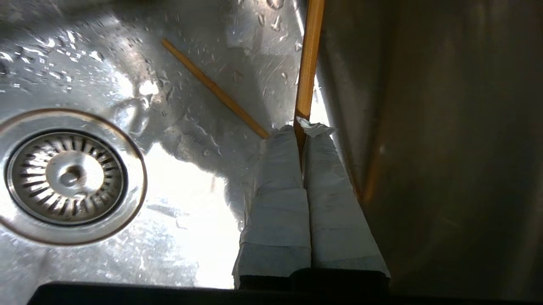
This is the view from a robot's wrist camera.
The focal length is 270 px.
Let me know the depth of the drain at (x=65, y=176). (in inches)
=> 9.2 inches.
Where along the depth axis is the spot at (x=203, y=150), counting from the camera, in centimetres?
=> 25.6 centimetres.
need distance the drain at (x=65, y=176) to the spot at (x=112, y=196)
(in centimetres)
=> 4.0 centimetres.
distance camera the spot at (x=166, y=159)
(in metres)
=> 0.249 metres.
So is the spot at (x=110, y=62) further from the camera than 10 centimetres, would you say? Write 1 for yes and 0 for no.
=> 1
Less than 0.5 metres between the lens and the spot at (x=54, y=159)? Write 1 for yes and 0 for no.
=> 1
